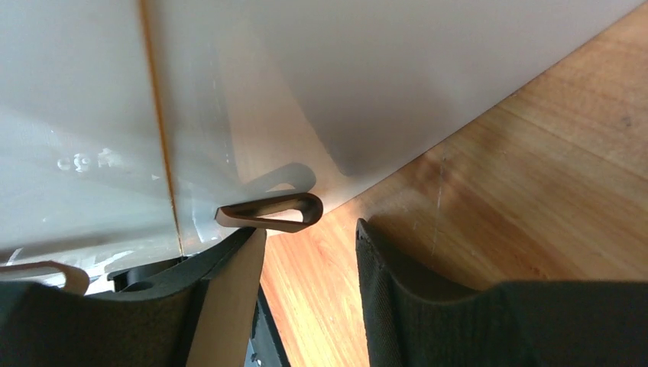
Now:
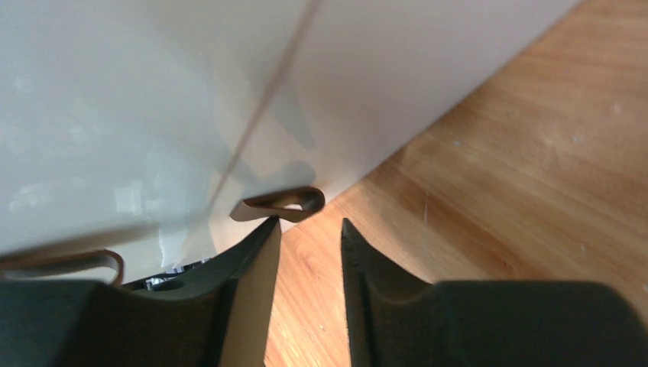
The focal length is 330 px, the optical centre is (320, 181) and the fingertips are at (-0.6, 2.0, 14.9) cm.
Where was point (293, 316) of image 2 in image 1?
[306, 302]
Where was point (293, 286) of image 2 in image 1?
[307, 271]
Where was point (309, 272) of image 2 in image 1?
[320, 258]
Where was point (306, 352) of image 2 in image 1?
[318, 343]
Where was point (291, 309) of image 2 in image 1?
[305, 295]
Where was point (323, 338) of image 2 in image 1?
[333, 330]
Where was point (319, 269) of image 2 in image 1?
[329, 255]
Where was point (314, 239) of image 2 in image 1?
[325, 222]
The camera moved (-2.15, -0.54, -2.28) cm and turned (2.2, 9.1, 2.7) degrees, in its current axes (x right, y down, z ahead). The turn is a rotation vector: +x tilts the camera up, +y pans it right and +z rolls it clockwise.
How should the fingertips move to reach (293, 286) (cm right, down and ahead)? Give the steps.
In image 1: (307, 271)
Lens distortion: small
Without the rotation = (307, 271) rotated by (-2.2, -9.1, -2.7) degrees = (258, 288)
Parallax in x = 258 - 293 = -35 px
Pixels from centre = 258 - 320 = -62 px
Depth = (focal length * move right - pixels from centre * move ahead) / parallax = (330 * (-2.15) - (-62) * (-2.28)) / (-35) = (-709.5 - 141.36) / (-35) = -850.86 / (-35) = 24.3 cm
Right of the camera = (x - centre x) * depth / focal length = (293 - 320) * 24.3 / 330 = -2.0 cm
Down from the camera = (y - centre y) * depth / focal length = (286 - 181) * 24.3 / 330 = 7.7 cm
Offset = (right, down, depth) - fingertips = (-2.0, 7.7, 24.3) - (-0.6, 2.0, 14.9) = (-1.4, 5.7, 9.4) cm
Between the fingers? no
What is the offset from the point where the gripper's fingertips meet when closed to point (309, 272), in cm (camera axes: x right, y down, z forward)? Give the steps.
In image 1: (320, 258)
Lens distortion: small
Without the rotation = (320, 258) rotated by (-2.2, -9.1, -2.7) degrees = (271, 274)
Parallax in x = 271 - 309 = -38 px
Pixels from centre = 271 - 320 = -49 px
Depth = (focal length * move right - pixels from centre * move ahead) / parallax = (330 * (-2.15) - (-49) * (-2.28)) / (-38) = (-709.5 - 111.72) / (-38) = -821.22 / (-38) = 21.6 cm
Right of the camera = (x - centre x) * depth / focal length = (309 - 320) * 21.6 / 330 = -0.7 cm
Down from the camera = (y - centre y) * depth / focal length = (272 - 181) * 21.6 / 330 = 6.0 cm
Offset = (right, down, depth) - fingertips = (-0.7, 6.0, 21.6) - (-0.6, 2.0, 14.9) = (-0.1, 4.0, 6.7) cm
Between the fingers? no
